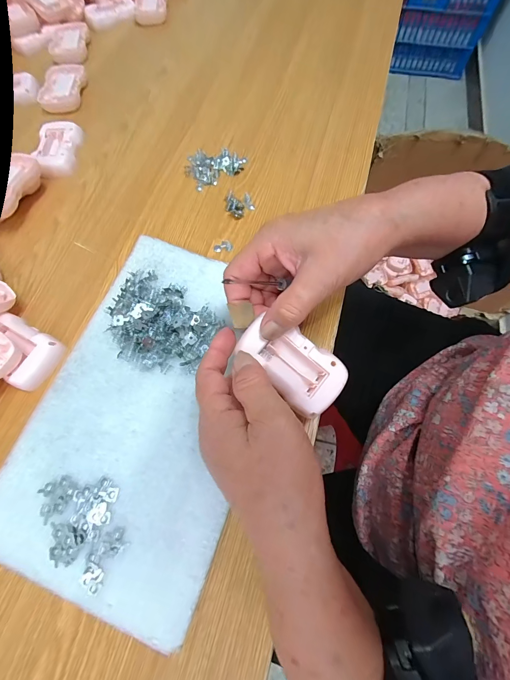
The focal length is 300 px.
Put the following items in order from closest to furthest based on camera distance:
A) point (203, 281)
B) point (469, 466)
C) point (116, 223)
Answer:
point (469, 466), point (203, 281), point (116, 223)

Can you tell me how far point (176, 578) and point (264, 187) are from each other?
15.63 inches

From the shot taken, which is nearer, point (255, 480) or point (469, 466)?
point (255, 480)

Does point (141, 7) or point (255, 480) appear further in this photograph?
point (141, 7)

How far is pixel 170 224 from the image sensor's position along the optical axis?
348 millimetres

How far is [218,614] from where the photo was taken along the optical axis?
0.214m

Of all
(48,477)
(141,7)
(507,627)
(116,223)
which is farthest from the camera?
(141,7)

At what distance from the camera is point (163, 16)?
0.515m

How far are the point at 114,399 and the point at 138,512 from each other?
9.4cm

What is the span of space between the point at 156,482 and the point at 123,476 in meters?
0.028

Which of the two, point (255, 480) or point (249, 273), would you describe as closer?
point (255, 480)

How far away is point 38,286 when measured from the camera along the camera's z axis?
0.323 m

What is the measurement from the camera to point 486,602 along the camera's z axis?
0.552 feet

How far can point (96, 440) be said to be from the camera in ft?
0.827

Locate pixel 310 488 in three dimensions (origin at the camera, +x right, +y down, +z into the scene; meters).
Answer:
(0.029, 0.078, 0.158)

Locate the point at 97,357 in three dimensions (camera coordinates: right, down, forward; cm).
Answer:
(-14.7, 1.6, 27.9)

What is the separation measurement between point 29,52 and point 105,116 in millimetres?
218

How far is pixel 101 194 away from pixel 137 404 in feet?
0.901

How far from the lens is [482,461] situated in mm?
202

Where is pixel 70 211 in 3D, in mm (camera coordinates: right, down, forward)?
(-223, -156, 362)

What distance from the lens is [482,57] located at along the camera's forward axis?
149.4cm

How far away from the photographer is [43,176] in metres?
0.381

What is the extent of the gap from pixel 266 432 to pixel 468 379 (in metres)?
0.198
